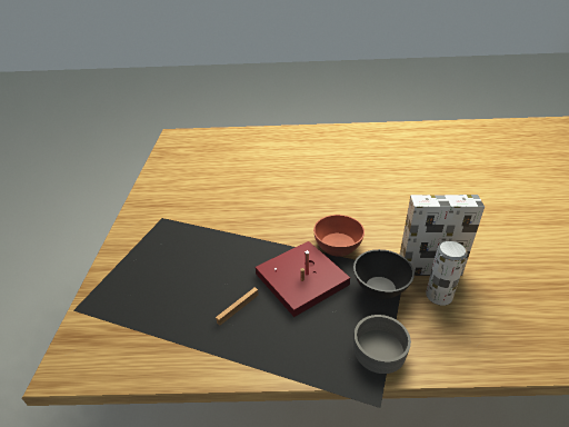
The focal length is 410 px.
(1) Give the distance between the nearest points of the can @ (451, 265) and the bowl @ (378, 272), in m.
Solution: 0.032 m
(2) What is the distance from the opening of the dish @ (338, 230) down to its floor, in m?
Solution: 0.043 m
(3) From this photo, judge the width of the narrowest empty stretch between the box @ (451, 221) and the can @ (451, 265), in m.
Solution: 0.033 m
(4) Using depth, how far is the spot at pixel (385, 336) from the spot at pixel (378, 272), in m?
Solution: 0.158 m
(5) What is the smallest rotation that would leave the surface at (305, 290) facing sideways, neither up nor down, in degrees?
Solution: 90 degrees
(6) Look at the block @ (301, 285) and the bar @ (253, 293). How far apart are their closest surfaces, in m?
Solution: 0.028 m
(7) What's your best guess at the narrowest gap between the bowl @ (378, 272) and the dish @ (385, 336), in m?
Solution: 0.045 m
